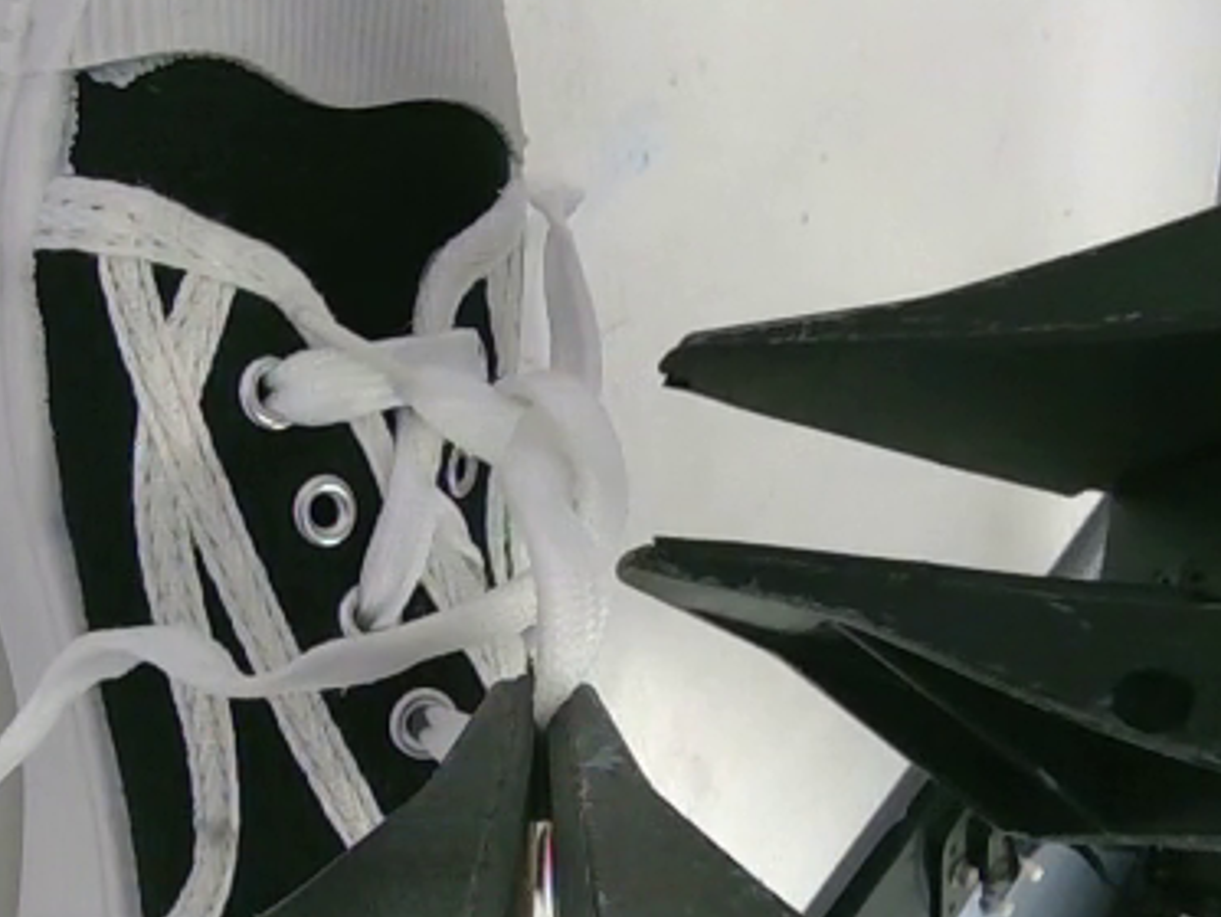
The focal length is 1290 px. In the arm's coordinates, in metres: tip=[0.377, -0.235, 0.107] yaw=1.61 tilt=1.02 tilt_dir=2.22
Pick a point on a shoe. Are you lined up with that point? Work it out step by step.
Shoe: pixel (273, 463)
Going straight down, the gripper lands at: (408, 664)
Error right in the image: about -0.006 m
Error up in the image: about 0.024 m
Image right, in the arm's axes = (cos(yaw), sin(yaw)) = (cos(1.61), sin(1.61)) = (-0.039, 0.999)
Image up, in the arm's axes = (-sin(yaw), cos(yaw)) = (-0.999, -0.039)
Move = error right * image right + error up * image up = -0.006 * (-0.039, 0.999) + 0.024 * (-0.999, -0.039) = (-0.024, -0.007) m
New position = tip + move = (0.377, -0.235) + (-0.024, -0.007) = (0.353, -0.242) m
Distance to move = sqrt((-0.024)^2 + (-0.007)^2) = 0.025 m
Lined up (within 0.02 m)? 0.025 >= 0.02, so no
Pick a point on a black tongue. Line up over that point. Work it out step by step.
Black tongue: pixel (355, 191)
Going straight down, the gripper lands at: (408, 664)
Error right in the image: about 0.019 m, after correcting for the viewing angle (in raw pixels, the point is left of the landing spot)
Error up in the image: about 0.054 m
Image right, in the arm's axes = (cos(yaw), sin(yaw)) = (cos(1.61), sin(1.61)) = (-0.039, 0.999)
Image up, in the arm's axes = (-sin(yaw), cos(yaw)) = (-0.999, -0.039)
Move = error right * image right + error up * image up = 0.019 * (-0.039, 0.999) + 0.054 * (-0.999, -0.039) = (-0.055, 0.017) m
New position = tip + move = (0.377, -0.235) + (-0.055, 0.017) = (0.322, -0.218) m
Distance to move = sqrt((-0.055)^2 + 0.017^2) = 0.058 m
Lined up already (within 0.02 m)? 0.058 >= 0.02, so no
